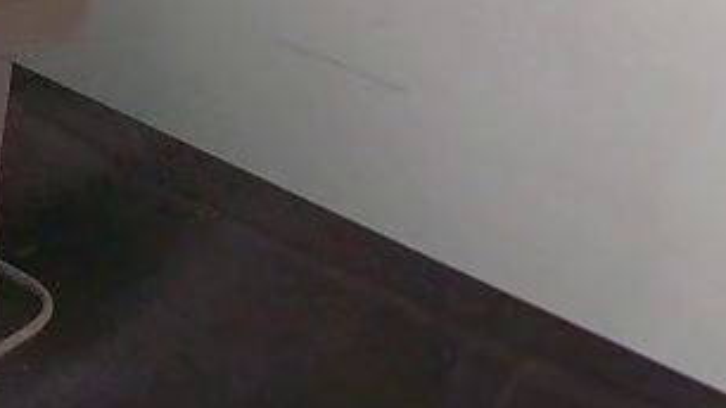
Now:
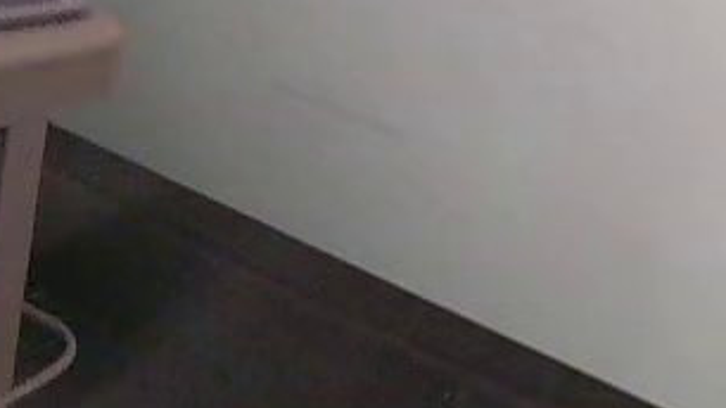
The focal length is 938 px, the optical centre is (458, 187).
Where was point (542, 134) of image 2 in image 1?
[545, 87]
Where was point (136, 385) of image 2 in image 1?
[126, 344]
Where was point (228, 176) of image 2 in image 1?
[225, 130]
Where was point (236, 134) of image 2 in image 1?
[232, 87]
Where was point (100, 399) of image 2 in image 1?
[89, 359]
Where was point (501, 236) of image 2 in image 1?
[503, 191]
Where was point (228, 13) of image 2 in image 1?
out of view
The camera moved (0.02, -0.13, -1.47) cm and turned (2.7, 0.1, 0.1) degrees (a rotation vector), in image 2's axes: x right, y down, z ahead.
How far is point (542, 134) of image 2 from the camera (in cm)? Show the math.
In image 1: (545, 87)
Lens distortion: small
Without the rotation = (545, 87) rotated by (-2.7, -0.1, -0.1) degrees = (543, 131)
Shift in y = 131 − 134 = -3 px, too small to triangulate
Depth ≈ 73.9 cm
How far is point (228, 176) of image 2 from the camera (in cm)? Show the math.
In image 1: (225, 130)
Lens distortion: small
Without the rotation = (225, 130) rotated by (-2.7, -0.1, -0.1) degrees = (224, 175)
Shift in x = 224 − 228 = -4 px, too small to triangulate
Depth ≈ 84.1 cm
